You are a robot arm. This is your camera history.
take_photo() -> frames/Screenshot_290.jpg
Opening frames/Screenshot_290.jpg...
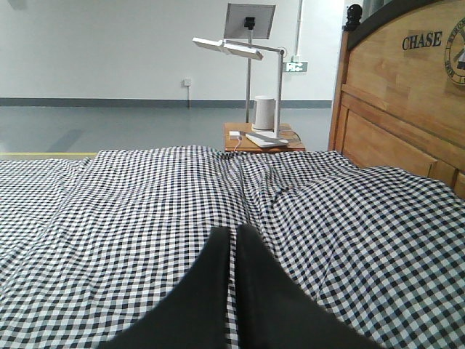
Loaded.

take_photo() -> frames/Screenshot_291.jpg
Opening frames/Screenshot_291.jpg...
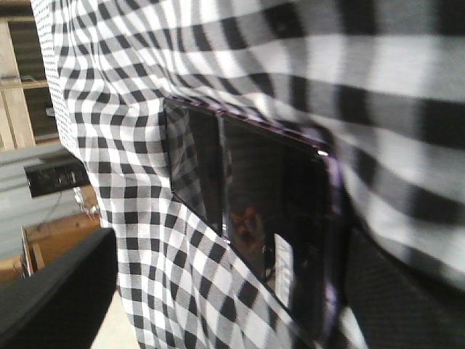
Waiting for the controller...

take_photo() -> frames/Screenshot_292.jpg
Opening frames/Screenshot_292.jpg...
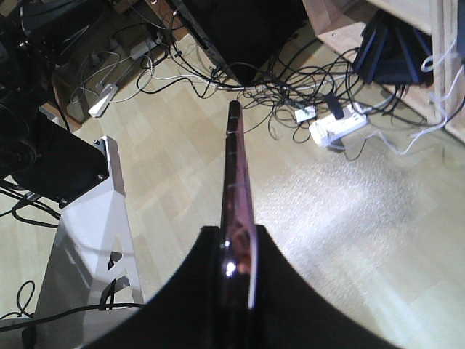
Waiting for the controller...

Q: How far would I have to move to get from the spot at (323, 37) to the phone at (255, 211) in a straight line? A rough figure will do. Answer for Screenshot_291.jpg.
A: Approximately 95 millimetres.
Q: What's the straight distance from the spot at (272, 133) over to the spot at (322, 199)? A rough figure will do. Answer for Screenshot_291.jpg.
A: Around 34 millimetres.
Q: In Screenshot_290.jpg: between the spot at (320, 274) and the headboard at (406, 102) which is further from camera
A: The headboard at (406, 102) is more distant.
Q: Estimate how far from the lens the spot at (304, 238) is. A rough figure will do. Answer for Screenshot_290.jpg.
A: 842 millimetres.
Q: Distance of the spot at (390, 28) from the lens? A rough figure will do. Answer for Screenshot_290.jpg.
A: Looks like 1081 millimetres.
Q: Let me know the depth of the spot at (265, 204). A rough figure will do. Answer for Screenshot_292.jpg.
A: It's 1250 millimetres away.
